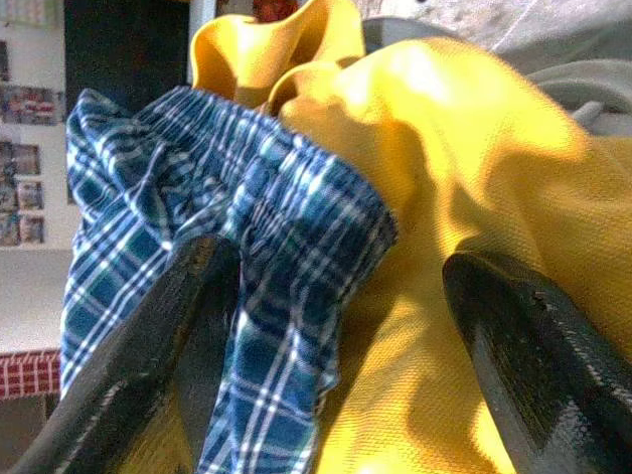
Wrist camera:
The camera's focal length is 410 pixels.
Measure the straight-line distance from the yellow cloth at pixel (470, 179) to the point at (326, 399). Give it in mm. A rough figure will do. Say it as you would aloud. -> sixty-five millimetres
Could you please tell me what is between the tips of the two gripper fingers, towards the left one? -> It is a piece of blue and white plaid fabric with a gathered band.
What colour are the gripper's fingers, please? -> The gripper's fingers are black.
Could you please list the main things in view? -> Two dark gripper fingers, fabric items, small pictures
